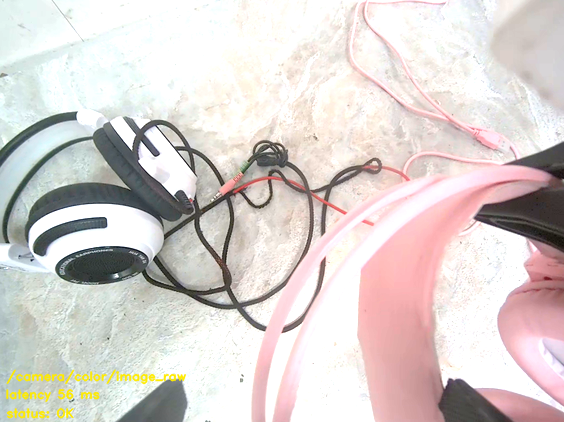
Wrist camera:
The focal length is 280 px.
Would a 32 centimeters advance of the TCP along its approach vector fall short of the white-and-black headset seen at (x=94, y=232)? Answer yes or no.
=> no
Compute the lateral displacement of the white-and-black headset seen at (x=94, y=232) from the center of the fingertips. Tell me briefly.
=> 17.3 centimeters left, approximately.
